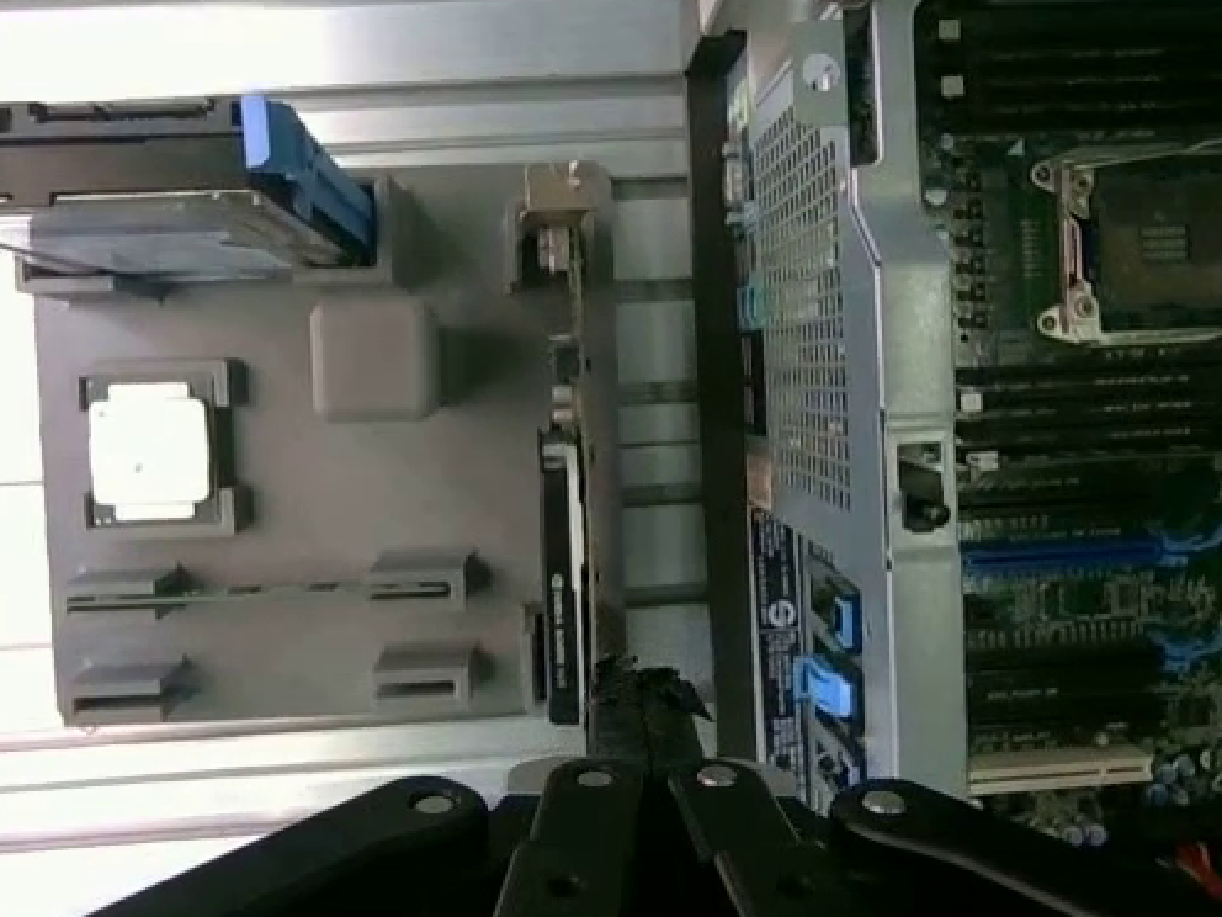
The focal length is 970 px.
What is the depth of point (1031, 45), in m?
0.359
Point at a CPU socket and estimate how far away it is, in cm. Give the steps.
Pixel: (1166, 225)
Edge pixels: (1155, 146), (1162, 343)
Size in the image = sqrt((1162 - 1155)^2 + (343 - 146)^2) = 197 px
Real size ≈ 7.4 cm
Depth = focal length * real size / size in the image = 970 * 7.4 / 197 = 36.4 cm
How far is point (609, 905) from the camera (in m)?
0.081
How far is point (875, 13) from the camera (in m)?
0.223
